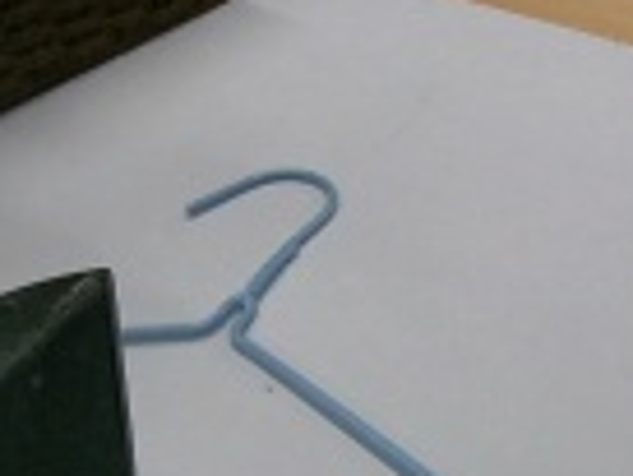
(1) Please tell me the depth of the spot at pixel (376,376) as seen from the camera. Measure in millimetres. Roughly is fine.
Solution: Approximately 334mm.
(2) The spot at pixel (80,450) is how far from the camera? Measure in millimetres. Roughly is fine.
Solution: The depth is 85mm.
(3) How far does the spot at pixel (242,270) sit from the spot at pixel (80,450)? Measure in millimetres. Roughly is fine.
Solution: Around 307mm.
